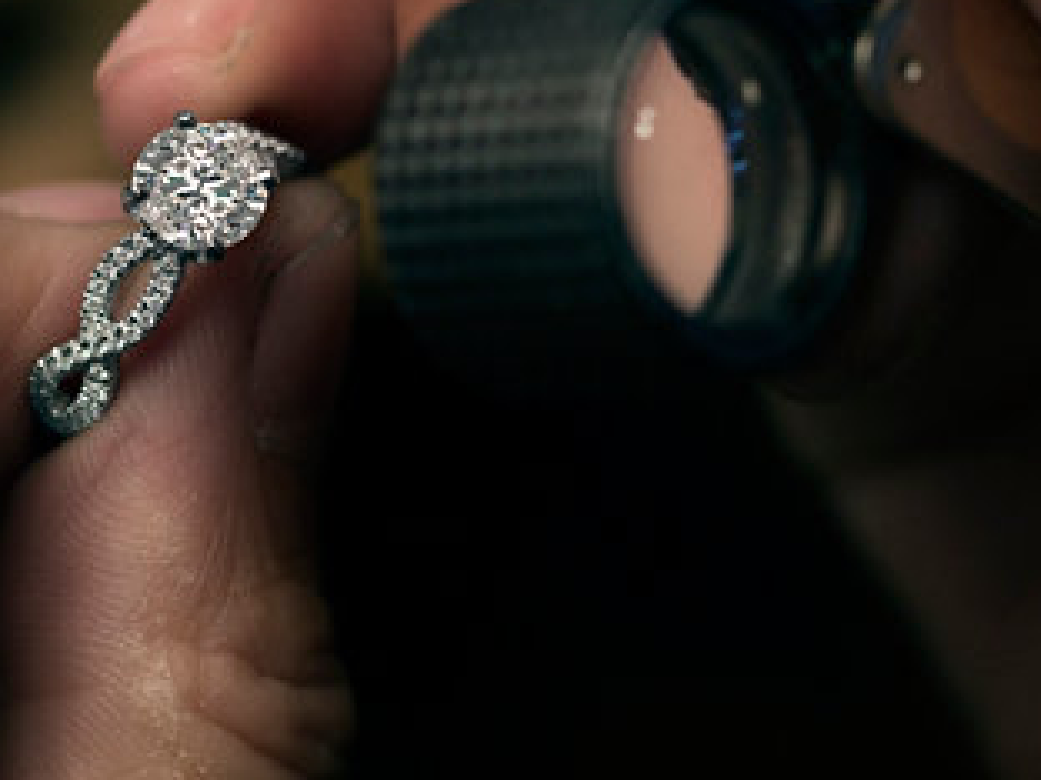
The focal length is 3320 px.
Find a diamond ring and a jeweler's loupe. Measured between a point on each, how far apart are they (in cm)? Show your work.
Diamond ring: at (168, 238), depth: about 19.4 cm
Jeweler's loupe: at (705, 158), depth: about 17.5 cm
Difference in the image plane: about 3.0 cm
Depth difference = 19.4 - 17.5 = 1.9 cm
Total distance = sqrt(difference in the image plane^2 + depth difference^2) = sqrt(3.0^2 + 1.9^2) = 3.6 cm
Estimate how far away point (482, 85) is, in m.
0.158
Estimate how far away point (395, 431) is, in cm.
23.3
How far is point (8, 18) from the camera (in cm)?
27.3
